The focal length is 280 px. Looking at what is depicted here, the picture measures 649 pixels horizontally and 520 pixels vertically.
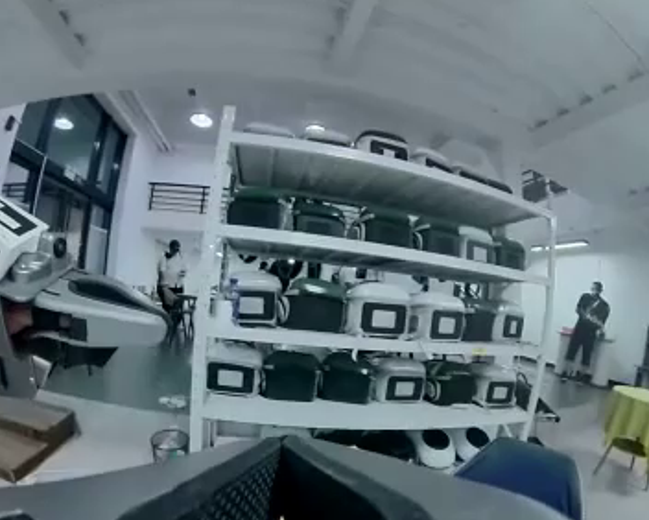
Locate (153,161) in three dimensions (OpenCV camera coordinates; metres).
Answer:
(-4.710, -2.957, 6.988)

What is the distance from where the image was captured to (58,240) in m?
0.173

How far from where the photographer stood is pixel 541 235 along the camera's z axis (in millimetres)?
4557

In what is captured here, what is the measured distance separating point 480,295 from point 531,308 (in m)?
3.085

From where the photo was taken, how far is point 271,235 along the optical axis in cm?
114.9

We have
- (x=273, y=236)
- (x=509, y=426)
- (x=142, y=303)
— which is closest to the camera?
(x=142, y=303)

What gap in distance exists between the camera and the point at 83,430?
4.364ft

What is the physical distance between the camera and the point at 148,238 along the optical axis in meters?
7.136

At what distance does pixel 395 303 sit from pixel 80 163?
6.136m

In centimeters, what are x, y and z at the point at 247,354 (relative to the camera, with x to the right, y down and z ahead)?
(-36.4, 45.4, 125.4)

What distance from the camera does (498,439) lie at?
0.719 m

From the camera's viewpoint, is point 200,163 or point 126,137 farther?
point 200,163

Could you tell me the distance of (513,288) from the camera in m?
1.871

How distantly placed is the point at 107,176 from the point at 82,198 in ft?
3.493

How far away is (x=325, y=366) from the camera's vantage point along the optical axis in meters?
1.368

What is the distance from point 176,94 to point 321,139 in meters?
5.043

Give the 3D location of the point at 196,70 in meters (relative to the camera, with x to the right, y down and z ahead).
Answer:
(-0.827, -1.335, 1.659)

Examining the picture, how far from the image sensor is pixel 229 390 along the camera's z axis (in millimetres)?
1195

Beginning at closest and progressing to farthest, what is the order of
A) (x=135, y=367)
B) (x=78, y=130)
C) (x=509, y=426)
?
(x=509, y=426)
(x=135, y=367)
(x=78, y=130)

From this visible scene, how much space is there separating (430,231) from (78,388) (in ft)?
8.782

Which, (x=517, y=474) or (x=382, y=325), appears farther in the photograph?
(x=382, y=325)

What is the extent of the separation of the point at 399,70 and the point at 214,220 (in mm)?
1854

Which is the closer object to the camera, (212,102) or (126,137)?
(212,102)
